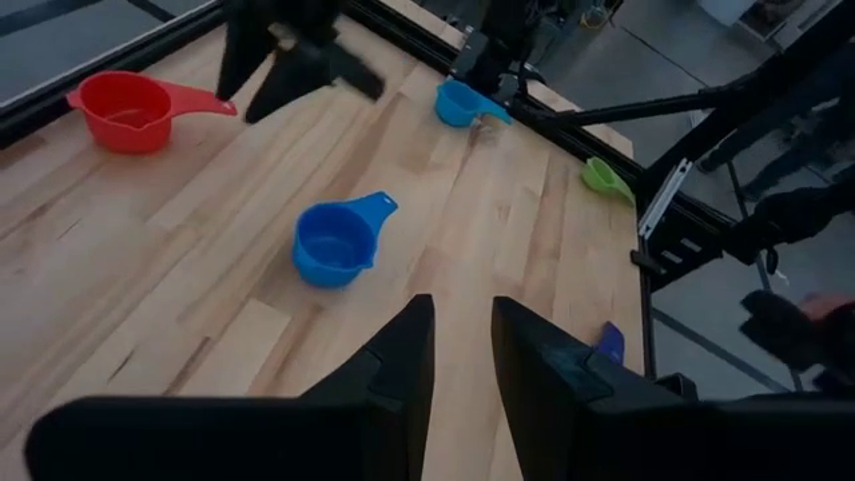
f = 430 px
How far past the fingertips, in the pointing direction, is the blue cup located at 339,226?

34 centimetres

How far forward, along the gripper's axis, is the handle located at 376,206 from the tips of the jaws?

36 centimetres

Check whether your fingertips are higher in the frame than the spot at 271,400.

Yes

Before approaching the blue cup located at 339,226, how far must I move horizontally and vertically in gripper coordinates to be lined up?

Left 11 centimetres / down 8 centimetres

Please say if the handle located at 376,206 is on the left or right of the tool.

Left

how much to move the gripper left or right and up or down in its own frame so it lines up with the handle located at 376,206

Left 7 centimetres / down 7 centimetres

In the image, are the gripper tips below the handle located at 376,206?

Yes

